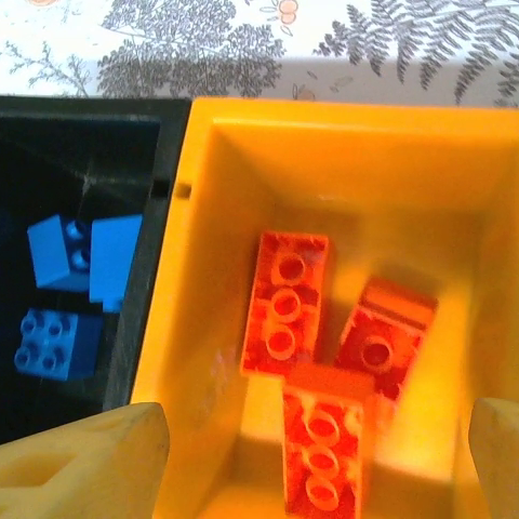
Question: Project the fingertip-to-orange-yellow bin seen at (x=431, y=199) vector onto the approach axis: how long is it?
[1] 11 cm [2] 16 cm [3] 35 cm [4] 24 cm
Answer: [1] 11 cm

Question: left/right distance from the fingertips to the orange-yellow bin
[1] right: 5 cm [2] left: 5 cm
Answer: [1] right: 5 cm

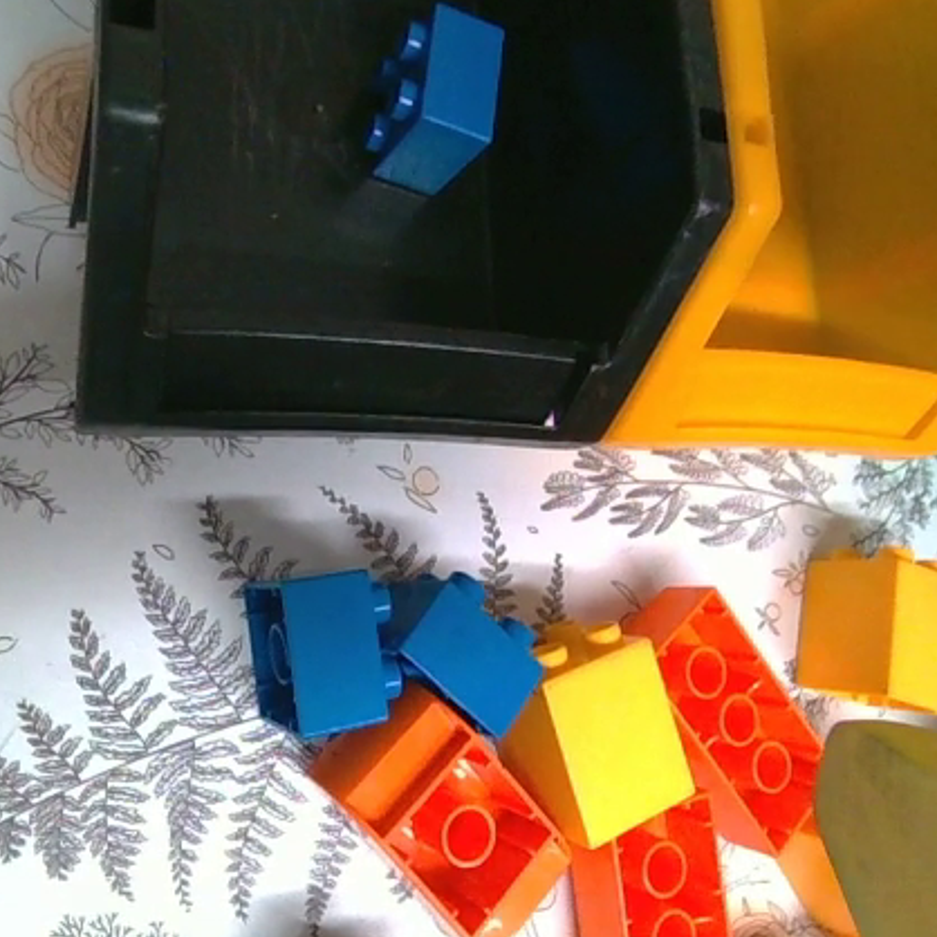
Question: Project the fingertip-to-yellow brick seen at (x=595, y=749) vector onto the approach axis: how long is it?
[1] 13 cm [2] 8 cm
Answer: [2] 8 cm

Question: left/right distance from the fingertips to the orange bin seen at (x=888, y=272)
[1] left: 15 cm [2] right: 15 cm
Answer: [2] right: 15 cm

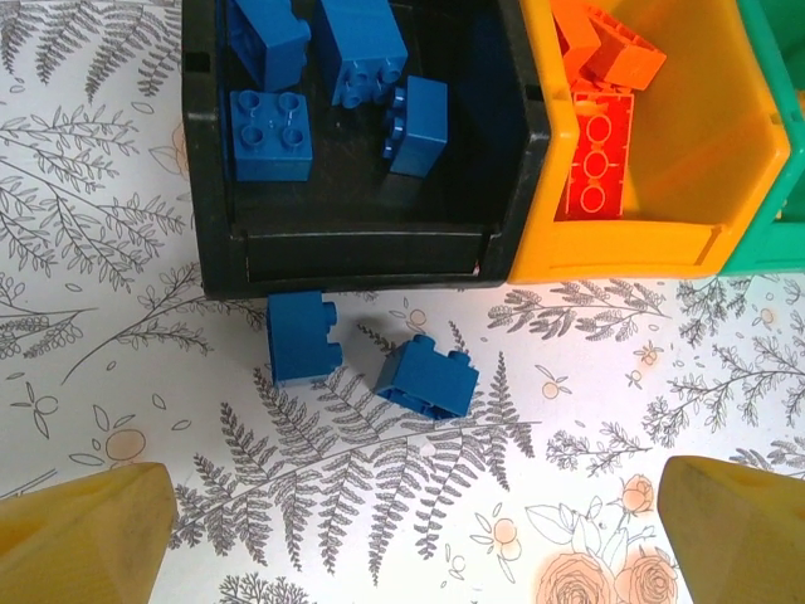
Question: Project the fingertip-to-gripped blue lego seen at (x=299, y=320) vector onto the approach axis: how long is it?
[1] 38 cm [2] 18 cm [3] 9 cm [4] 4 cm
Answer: [3] 9 cm

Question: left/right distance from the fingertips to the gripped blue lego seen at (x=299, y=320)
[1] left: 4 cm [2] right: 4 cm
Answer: [1] left: 4 cm

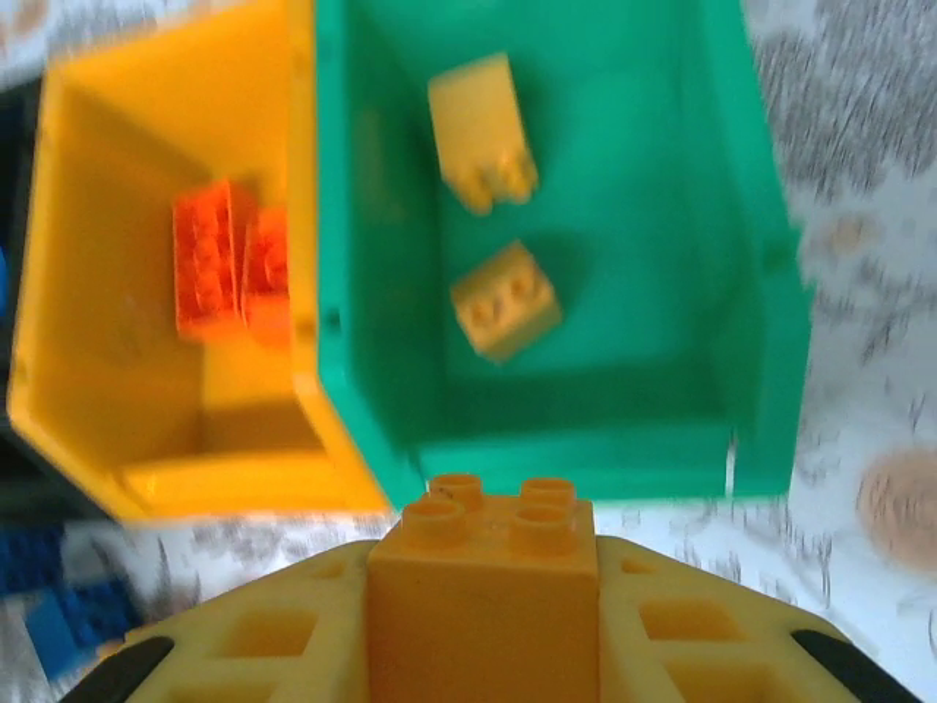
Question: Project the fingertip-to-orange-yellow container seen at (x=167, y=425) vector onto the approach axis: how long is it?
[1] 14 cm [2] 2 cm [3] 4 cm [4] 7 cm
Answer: [1] 14 cm

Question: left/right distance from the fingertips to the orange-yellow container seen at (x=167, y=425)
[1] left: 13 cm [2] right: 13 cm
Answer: [1] left: 13 cm

